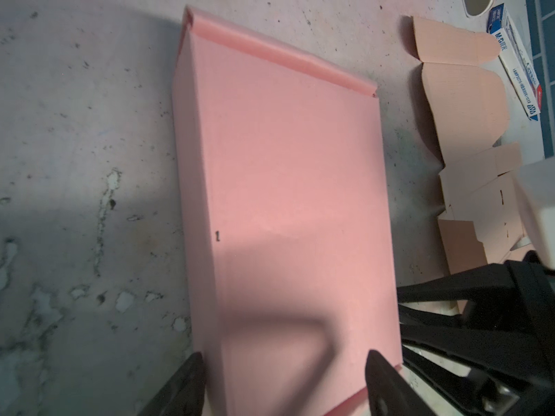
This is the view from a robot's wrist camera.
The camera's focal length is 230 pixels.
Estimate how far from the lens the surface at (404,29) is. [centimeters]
23.8 centimeters
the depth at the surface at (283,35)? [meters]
0.162 meters
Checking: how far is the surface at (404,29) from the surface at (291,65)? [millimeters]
203 millimeters
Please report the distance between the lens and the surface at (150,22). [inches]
4.8 inches
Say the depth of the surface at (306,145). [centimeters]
10.7 centimeters
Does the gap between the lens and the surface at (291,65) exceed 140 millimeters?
no
